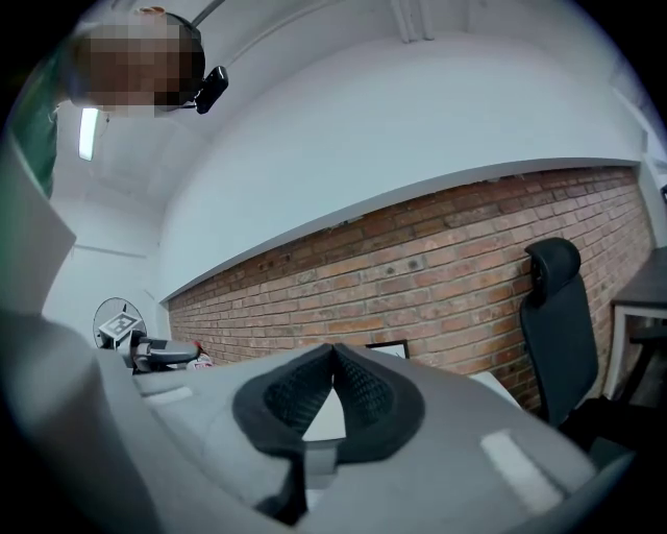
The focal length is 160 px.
Measured from the camera, the farther of the point at (366, 195) and the point at (329, 301) is the point at (329, 301).
Of the point at (267, 188) and the point at (459, 143), the one in front from the camera's view is the point at (459, 143).
The nearer to the camera, of the point at (256, 362) and the point at (419, 191), is the point at (256, 362).
The scene depth at the point at (312, 317) is 67.3cm.
The Euclidean distance from the point at (366, 195) to the point at (459, 143) measures 38.8cm.
Taking depth into account, the point at (256, 362) and the point at (419, 191) are 60.6cm apart.
